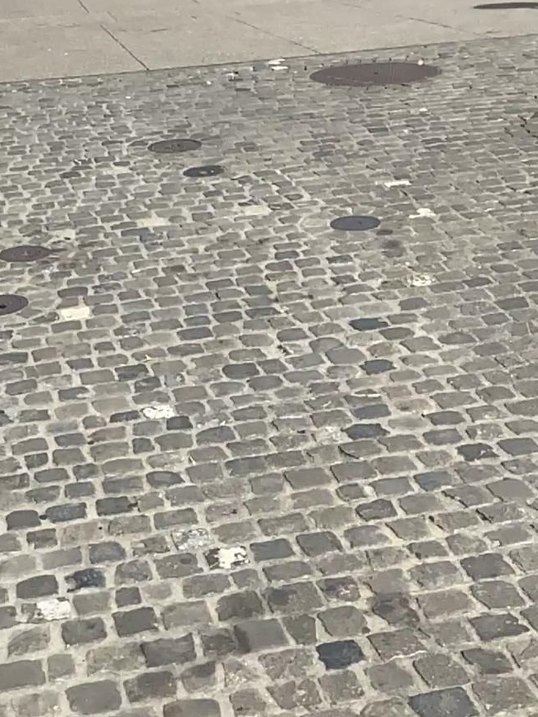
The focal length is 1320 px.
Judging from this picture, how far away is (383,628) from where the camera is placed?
2550mm

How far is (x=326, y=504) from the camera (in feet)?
9.87

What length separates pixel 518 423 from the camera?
3.34 meters

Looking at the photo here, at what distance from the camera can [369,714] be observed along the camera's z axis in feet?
7.57

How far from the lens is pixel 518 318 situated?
3985 millimetres

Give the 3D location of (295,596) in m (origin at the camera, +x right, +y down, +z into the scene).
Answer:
(0.06, 0.49, 2.66)

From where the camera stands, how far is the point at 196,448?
10.8 ft

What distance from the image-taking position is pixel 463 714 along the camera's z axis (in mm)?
2293

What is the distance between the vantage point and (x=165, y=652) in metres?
2.50

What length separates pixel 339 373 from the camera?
368 centimetres
